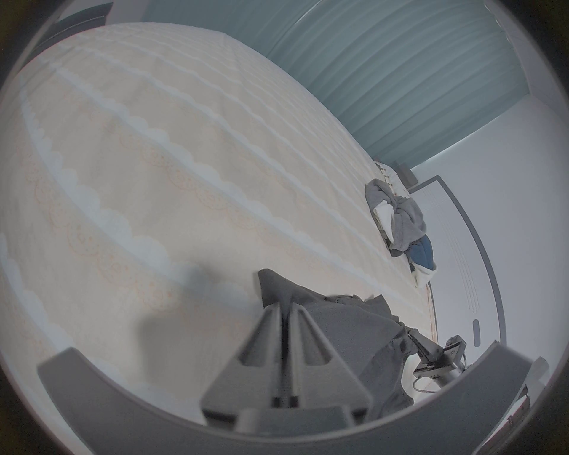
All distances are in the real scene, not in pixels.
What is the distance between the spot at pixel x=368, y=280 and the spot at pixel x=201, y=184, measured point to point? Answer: I'd say 25.7 centimetres.
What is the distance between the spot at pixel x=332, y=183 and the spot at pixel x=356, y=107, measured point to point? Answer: I'd say 131.0 centimetres.
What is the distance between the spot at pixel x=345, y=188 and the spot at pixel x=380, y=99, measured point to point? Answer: I'd say 132.9 centimetres.
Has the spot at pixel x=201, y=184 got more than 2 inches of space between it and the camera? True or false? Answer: True
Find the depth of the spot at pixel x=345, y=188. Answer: It's roughly 31.0 centimetres from the lens.
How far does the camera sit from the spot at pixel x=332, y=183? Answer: Depth: 27.2 centimetres.
